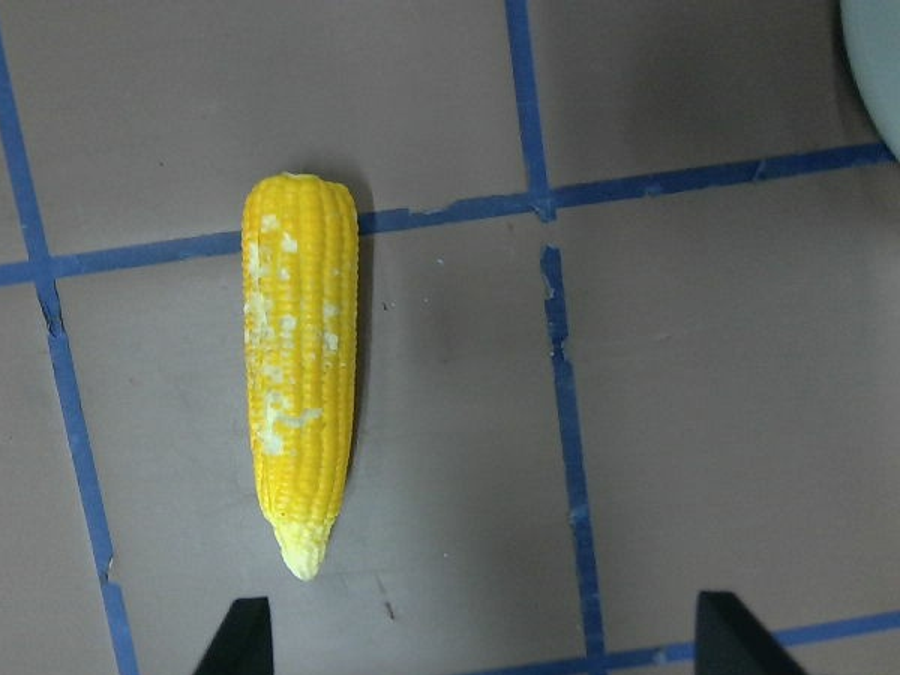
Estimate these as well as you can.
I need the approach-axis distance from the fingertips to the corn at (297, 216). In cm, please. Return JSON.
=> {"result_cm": 13.1}
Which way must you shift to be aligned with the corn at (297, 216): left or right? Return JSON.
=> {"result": "left"}
